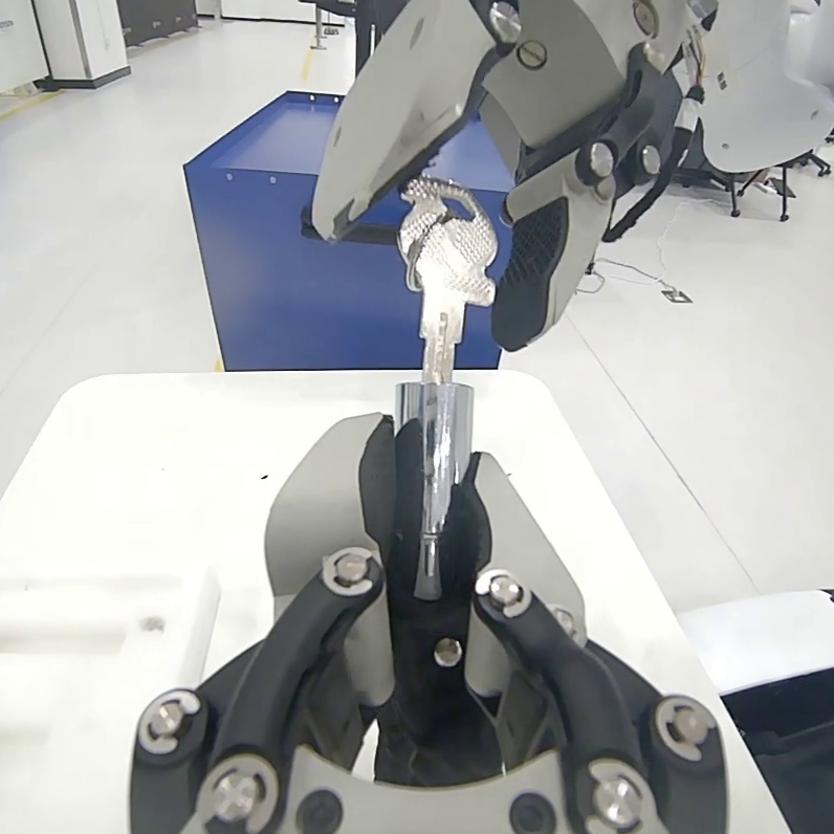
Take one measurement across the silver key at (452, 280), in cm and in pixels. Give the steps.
True size ≈ 2.2 cm
Opposite edges: (408, 280), (491, 280)
Size in the image = 491 - 408 = 83 px
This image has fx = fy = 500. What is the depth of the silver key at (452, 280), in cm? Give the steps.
Depth = focal length · true size / size in the image = 500 · 2.2 / 83 = 13.3 cm
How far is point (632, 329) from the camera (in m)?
2.182
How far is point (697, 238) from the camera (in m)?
3.161
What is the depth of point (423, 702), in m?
0.111
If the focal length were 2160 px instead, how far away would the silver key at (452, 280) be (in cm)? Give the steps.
Depth = focal length · true size / size in the image = 2160 · 2.2 / 83 = 57.3 cm
